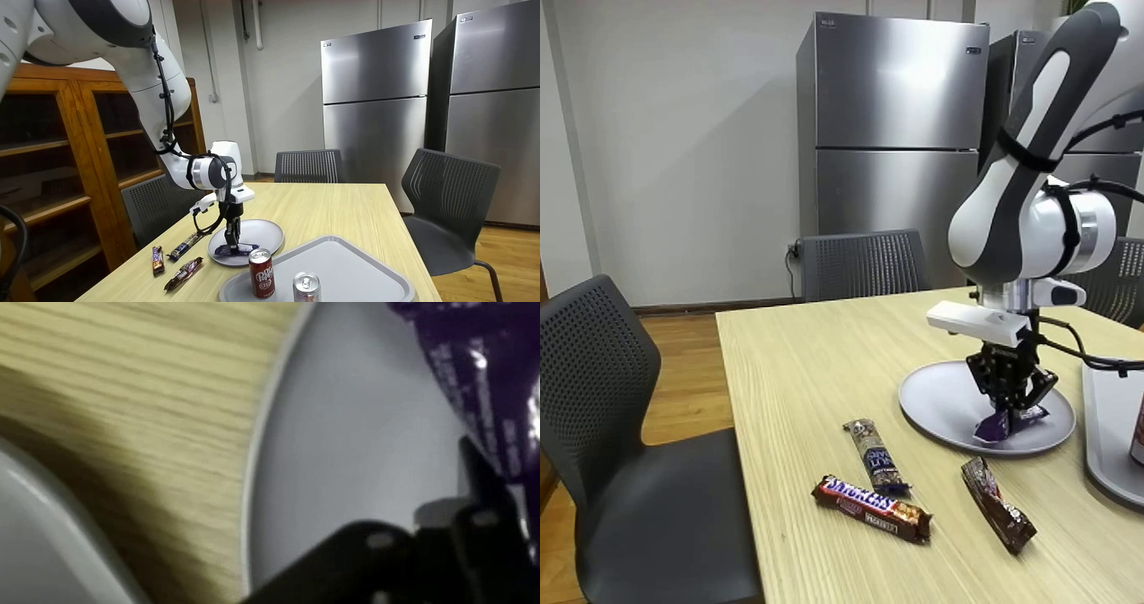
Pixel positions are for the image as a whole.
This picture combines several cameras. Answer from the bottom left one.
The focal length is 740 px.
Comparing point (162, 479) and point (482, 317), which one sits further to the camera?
point (162, 479)

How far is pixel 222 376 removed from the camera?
0.618 feet

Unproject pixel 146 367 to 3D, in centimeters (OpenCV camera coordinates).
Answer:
(-3.1, -2.2, 19.3)

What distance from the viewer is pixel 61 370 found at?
200mm

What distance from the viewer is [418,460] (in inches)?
7.05

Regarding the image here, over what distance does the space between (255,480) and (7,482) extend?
0.063 meters

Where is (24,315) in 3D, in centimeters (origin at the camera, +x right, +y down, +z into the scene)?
(-6.1, -3.5, 19.7)

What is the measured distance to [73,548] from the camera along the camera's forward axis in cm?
19.7

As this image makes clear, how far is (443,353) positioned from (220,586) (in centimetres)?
10.6

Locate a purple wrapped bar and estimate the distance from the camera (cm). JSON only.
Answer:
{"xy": [500, 322], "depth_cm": 13.0}

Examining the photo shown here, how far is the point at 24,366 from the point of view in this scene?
7.97 inches

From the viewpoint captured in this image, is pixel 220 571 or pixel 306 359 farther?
pixel 220 571

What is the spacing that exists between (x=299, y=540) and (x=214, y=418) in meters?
0.038

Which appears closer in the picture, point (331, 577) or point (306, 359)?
point (331, 577)

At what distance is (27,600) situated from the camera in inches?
8.96

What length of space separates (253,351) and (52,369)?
54 mm

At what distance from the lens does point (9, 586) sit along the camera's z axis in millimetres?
227

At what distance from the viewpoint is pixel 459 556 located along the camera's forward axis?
11.3 centimetres
